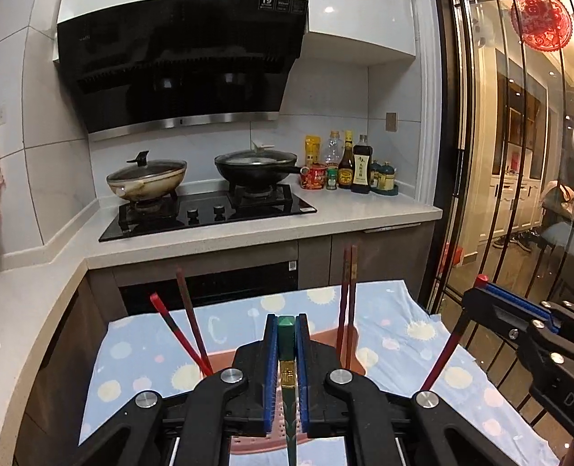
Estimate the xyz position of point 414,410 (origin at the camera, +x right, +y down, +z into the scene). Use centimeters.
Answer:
(3.5, 4.7, 5.9)

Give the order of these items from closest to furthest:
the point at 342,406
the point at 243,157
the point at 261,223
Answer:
the point at 342,406 < the point at 261,223 < the point at 243,157

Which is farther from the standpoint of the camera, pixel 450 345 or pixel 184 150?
pixel 184 150

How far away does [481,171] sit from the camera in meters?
1.87

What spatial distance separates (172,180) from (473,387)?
103.6cm

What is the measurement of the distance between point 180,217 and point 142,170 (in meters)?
0.22

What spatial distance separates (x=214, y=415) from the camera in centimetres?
5.9

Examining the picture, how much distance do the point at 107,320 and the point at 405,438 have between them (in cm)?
97.9

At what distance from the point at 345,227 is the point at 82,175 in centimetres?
111.1

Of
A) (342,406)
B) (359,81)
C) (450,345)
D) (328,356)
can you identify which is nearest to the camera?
(342,406)

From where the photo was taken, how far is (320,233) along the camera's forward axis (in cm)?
89.4

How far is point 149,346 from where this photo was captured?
0.45m

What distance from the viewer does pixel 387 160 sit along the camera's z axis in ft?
4.41

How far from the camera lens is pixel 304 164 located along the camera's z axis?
1413 mm

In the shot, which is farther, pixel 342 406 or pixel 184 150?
pixel 184 150

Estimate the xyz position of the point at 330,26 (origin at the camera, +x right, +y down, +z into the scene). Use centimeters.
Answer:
(16.1, -78.0, 82.7)

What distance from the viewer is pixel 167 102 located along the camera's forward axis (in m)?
1.01

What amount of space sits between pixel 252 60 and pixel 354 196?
2.355ft

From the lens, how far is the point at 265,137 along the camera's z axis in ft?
4.30

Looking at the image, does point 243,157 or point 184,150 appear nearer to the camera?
point 243,157

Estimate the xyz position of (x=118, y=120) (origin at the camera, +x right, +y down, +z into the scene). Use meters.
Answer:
(-0.727, -0.500, 0.977)

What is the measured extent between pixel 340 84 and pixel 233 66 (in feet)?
2.09

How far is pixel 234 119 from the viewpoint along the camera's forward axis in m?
1.19
